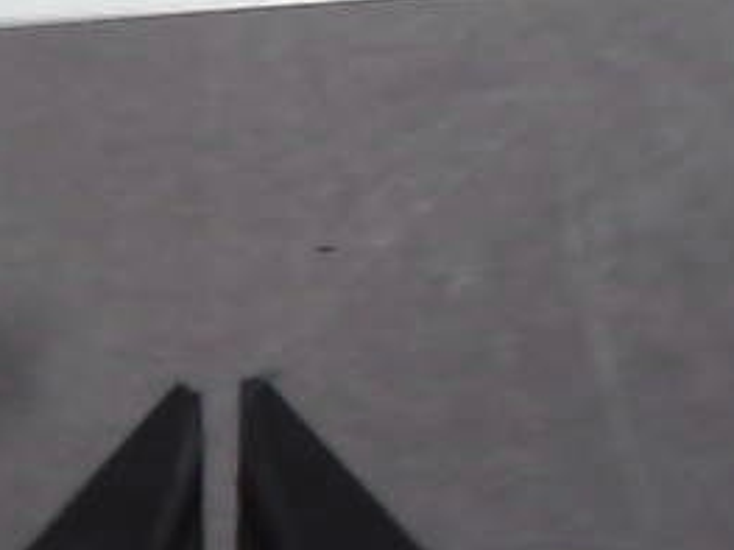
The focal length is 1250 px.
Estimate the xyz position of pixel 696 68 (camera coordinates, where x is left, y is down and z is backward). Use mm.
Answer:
(-157, -100, -622)

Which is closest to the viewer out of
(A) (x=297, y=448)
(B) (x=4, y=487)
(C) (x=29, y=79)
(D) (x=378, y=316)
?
(A) (x=297, y=448)

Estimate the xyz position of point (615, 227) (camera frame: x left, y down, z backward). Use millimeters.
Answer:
(-92, -19, -487)

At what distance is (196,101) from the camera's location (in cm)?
59.2

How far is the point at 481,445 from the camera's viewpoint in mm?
377

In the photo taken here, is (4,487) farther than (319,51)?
No

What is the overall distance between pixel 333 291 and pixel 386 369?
0.05 m

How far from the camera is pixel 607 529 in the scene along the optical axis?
34.9cm

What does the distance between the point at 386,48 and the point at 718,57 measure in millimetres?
161

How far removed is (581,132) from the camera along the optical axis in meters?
0.56

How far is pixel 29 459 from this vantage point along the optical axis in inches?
14.55

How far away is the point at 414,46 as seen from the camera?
0.66 m

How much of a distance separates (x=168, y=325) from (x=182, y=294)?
19 millimetres

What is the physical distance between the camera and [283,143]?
1.817 feet

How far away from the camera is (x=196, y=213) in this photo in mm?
497

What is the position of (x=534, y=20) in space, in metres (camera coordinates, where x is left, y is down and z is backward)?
(-0.090, -0.137, -0.681)

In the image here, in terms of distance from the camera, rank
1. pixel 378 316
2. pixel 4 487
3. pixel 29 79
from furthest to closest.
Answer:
pixel 29 79 → pixel 378 316 → pixel 4 487

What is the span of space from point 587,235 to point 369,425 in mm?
139

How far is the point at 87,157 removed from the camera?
21.31 inches

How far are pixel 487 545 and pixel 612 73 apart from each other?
1.090 ft

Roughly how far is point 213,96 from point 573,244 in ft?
0.68

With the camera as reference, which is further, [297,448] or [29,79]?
[29,79]
